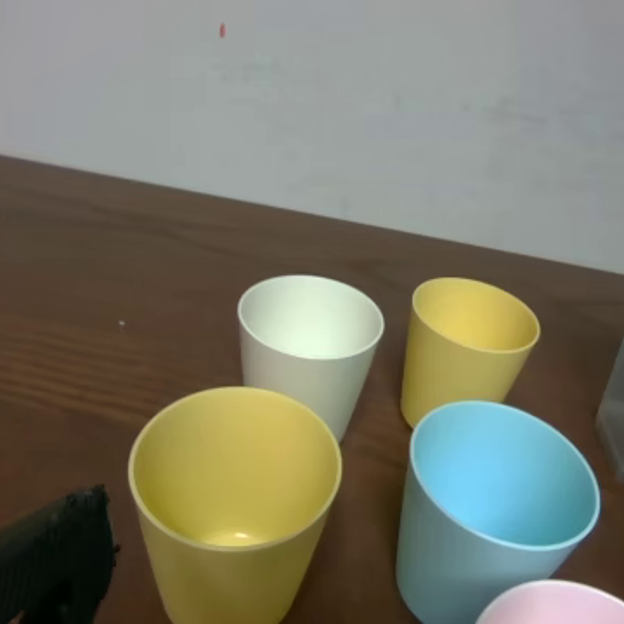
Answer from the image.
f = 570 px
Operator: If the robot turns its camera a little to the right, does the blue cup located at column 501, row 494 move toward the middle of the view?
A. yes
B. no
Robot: A
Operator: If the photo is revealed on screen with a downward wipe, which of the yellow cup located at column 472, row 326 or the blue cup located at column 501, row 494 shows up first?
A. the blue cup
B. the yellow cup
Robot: B
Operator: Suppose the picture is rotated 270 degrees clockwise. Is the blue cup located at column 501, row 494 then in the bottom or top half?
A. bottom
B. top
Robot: B
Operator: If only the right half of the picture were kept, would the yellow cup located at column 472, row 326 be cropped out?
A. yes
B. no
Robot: B
